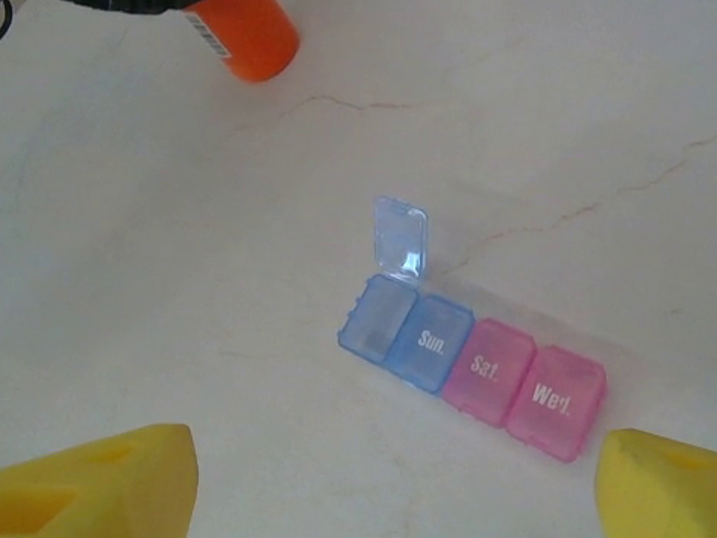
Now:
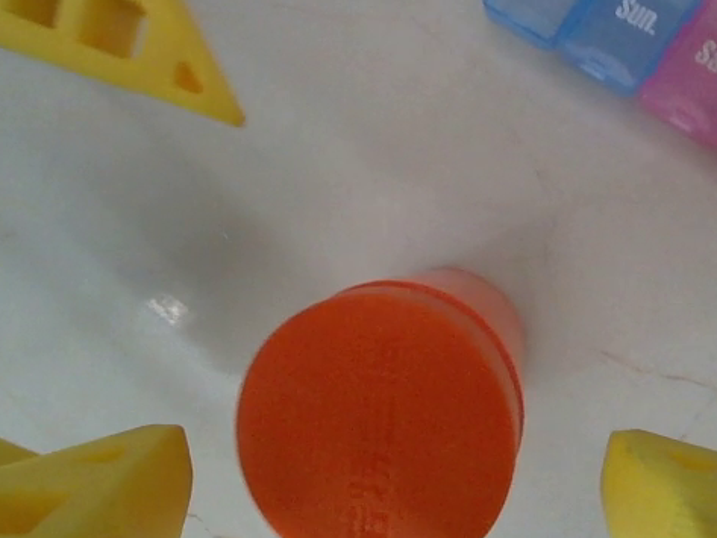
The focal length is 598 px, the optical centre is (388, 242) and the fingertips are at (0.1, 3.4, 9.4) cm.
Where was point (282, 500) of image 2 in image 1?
out of view
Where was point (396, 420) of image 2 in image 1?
out of view
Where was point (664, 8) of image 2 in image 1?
[448, 336]
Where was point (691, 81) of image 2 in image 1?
[471, 383]
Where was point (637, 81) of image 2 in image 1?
[438, 386]
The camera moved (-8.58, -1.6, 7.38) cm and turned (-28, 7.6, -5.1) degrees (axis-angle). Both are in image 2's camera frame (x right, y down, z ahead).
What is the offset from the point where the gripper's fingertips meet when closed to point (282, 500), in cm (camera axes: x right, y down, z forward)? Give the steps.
In image 1: out of view, so can't triangulate
Estimated depth ≈ 10.4 cm
Right of the camera = (x - centre x) * depth / focal length = (282 - 388) * 10.4 / 598 = -1.8 cm
Down from the camera = (y - centre y) * depth / focal length = (500 - 242) * 10.4 / 598 = 4.5 cm
Offset = (right, down, depth) - fingertips = (-1.8, 4.5, 10.4) - (0.1, 3.4, 9.4) = (-1.9, 1.1, 1.0) cm
If I closed now, would that point be between the fingertips? maybe
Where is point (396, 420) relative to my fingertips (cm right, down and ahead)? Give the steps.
In image 1: out of view, so can't triangulate
Estimated depth ≈ 10.1 cm
Right of the camera = (x - centre x) * depth / focal length = (396 - 388) * 10.1 / 598 = 0.1 cm
Down from the camera = (y - centre y) * depth / focal length = (420 - 242) * 10.1 / 598 = 3.0 cm
Offset = (right, down, depth) - fingertips = (0.1, 3.0, 10.1) - (0.1, 3.4, 9.4) = (0.0, -0.4, 0.7) cm
If I closed now, would that point be between the fingertips? maybe
